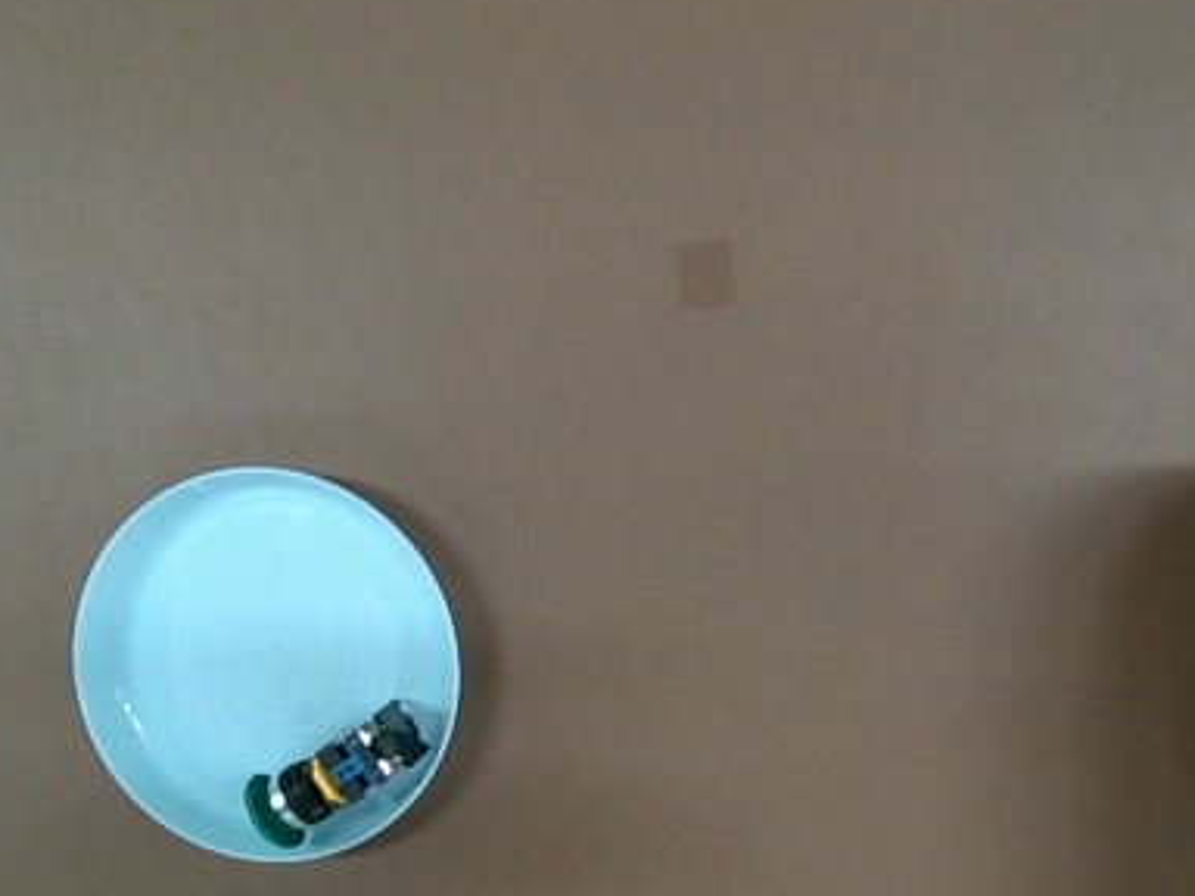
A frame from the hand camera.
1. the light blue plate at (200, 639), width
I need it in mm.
185 millimetres.
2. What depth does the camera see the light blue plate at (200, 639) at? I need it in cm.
57.2 centimetres.
